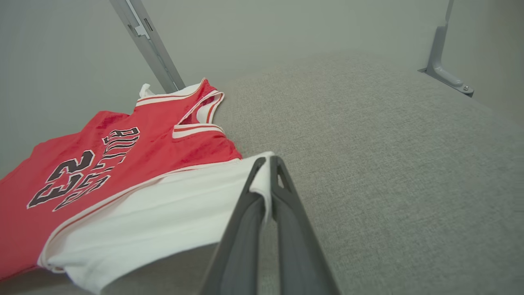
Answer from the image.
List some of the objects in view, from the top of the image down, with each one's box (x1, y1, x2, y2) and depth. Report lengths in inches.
1. gray metal bracket: [419, 0, 474, 97], 31.6 in
2. gray metal bracket: [109, 0, 185, 93], 22.8 in

